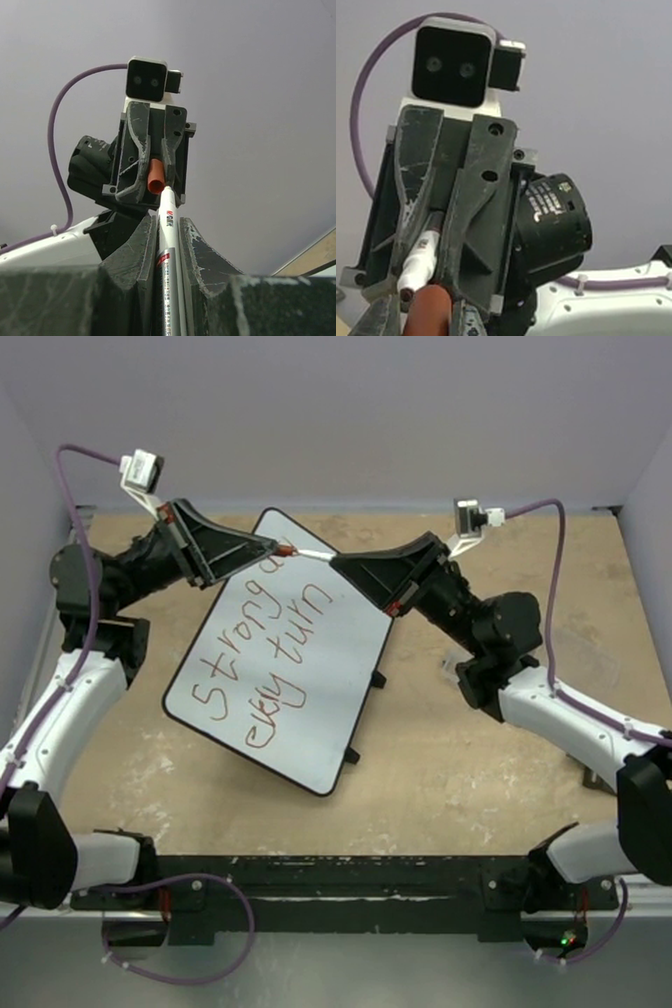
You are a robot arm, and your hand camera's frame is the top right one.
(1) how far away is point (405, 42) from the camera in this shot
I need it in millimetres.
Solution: 793 mm
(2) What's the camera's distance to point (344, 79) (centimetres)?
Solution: 80.5 cm
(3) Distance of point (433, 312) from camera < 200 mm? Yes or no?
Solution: yes
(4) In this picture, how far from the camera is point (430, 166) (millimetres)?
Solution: 282 mm
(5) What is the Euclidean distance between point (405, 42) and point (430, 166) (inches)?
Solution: 21.4 in
